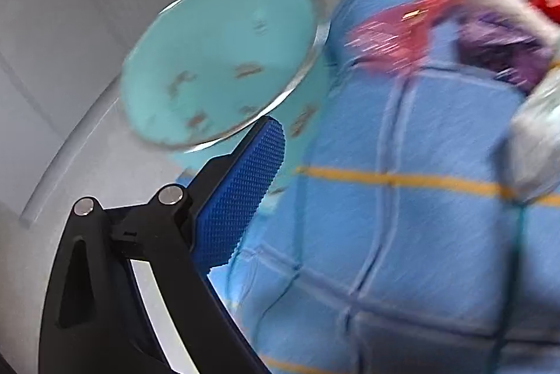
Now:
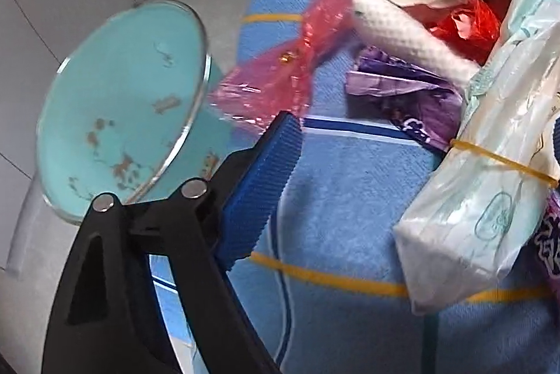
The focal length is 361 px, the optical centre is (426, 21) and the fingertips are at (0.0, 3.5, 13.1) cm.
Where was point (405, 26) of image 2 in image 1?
out of view
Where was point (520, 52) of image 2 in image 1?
out of view
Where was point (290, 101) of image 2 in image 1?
[410, 50]
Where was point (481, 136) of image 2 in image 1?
out of view
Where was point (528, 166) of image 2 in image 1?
out of view
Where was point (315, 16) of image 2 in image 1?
out of view
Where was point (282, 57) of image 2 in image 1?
[408, 14]
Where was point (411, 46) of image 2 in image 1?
[514, 11]
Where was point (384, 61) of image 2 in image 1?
[491, 21]
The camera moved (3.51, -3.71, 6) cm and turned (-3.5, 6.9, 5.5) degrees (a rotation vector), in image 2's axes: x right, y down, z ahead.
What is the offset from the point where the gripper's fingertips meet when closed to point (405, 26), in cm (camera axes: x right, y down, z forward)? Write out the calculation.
Match in image 1: out of view, so can't triangulate
Depth by eye ≈ 17.7 cm
Right of the camera = (x − centre x) × depth / focal length = (405 − 426) × 17.7 / 361 = -1.0 cm
Down from the camera = (y − centre y) × depth / focal length = (26 − 21) × 17.7 / 361 = 0.2 cm
Offset = (right, down, depth) − fingertips = (-1.0, 0.2, 17.7) − (0.0, 3.5, 13.1) = (-1.0, -3.3, 4.6) cm
Between the fingers? no
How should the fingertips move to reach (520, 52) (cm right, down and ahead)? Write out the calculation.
Match in image 1: out of view, so can't triangulate
Depth by eye ≈ 12.4 cm
Right of the camera = (x − centre x) × depth / focal length = (520 − 426) × 12.4 / 361 = 3.2 cm
Down from the camera = (y − centre y) × depth / focal length = (52 − 21) × 12.4 / 361 = 1.1 cm
Offset = (right, down, depth) − fingertips = (3.2, 1.1, 12.4) − (0.0, 3.5, 13.1) = (3.2, -2.4, -0.7) cm
Between the fingers? no
